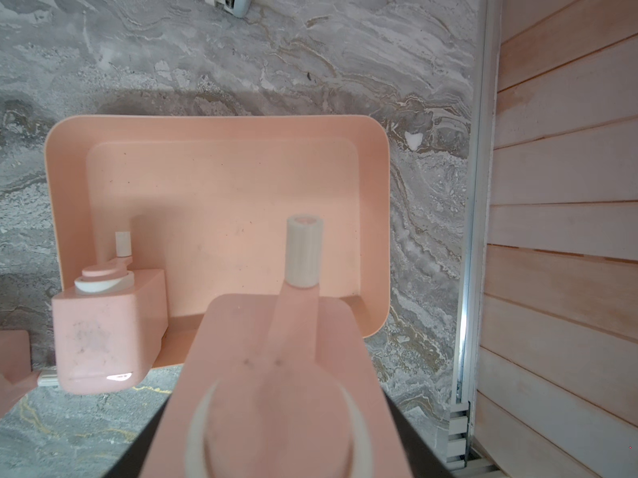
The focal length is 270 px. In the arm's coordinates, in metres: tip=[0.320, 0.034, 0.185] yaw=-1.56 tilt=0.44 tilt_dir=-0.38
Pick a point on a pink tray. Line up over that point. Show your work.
Pink tray: pixel (243, 188)
Spot straight below the gripper: (249, 282)
Error right in the image ≈ -0.006 m
Error up in the image ≈ 0.085 m
Image right, in the arm's axes = (cos(yaw), sin(yaw)) = (cos(-1.56), sin(-1.56)) = (0.011, -1.000)
Image up, in the arm's axes = (-sin(yaw), cos(yaw)) = (1.000, 0.011)
Move = error right * image right + error up * image up = -0.006 * (0.011, -1.000) + 0.085 * (1.000, 0.011) = (0.085, 0.007) m
Target = tip + move = (0.320, 0.034) + (0.085, 0.007) = (0.405, 0.041) m
Distance to move = sqrt(0.085^2 + 0.007^2) = 0.085 m
Lined up before the move (within 0.02 m)? 0.085 >= 0.02, so no
